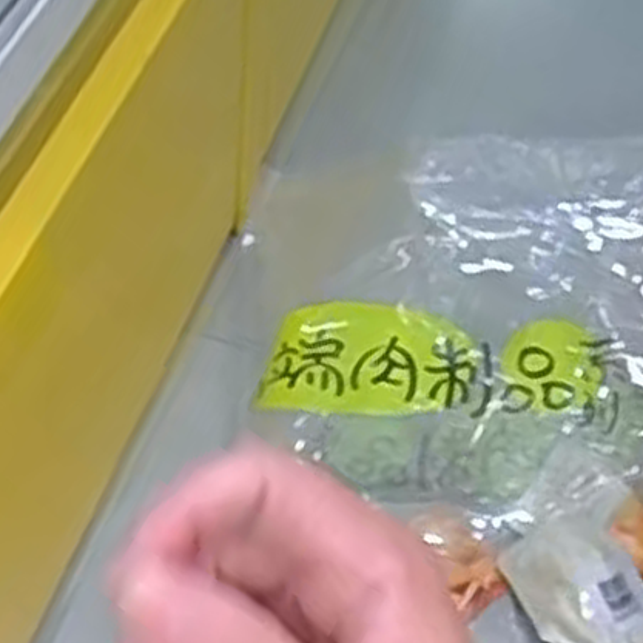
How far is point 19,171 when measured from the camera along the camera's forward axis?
1.597 ft

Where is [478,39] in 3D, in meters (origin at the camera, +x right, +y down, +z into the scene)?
(0.179, -0.322, 1.402)

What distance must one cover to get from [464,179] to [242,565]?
49.6cm

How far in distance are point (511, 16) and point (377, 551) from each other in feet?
3.843

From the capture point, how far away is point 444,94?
149.1 cm

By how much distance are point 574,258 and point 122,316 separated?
30.0 cm

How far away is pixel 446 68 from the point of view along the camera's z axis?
145.5 cm

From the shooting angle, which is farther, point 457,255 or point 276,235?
point 276,235

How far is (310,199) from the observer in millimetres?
796

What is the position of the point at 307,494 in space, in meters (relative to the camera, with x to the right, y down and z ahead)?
(-0.003, 0.038, 0.266)

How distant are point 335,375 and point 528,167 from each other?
0.177 meters

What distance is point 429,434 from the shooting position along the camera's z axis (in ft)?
2.470

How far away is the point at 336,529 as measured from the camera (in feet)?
0.874

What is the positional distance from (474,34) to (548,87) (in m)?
0.108

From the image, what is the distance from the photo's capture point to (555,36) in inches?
53.56

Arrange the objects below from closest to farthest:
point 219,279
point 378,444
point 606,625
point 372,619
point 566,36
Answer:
1. point 372,619
2. point 606,625
3. point 378,444
4. point 219,279
5. point 566,36

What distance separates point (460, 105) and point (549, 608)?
908 millimetres

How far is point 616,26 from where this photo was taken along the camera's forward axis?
1.315m

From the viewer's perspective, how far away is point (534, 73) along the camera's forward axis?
1419 mm

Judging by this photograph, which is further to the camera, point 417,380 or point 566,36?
point 566,36

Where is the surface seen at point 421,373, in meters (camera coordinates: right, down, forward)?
(0.057, 0.030, 0.682)

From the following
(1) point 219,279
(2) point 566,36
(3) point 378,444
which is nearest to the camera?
(3) point 378,444

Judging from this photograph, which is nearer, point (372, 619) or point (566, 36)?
point (372, 619)
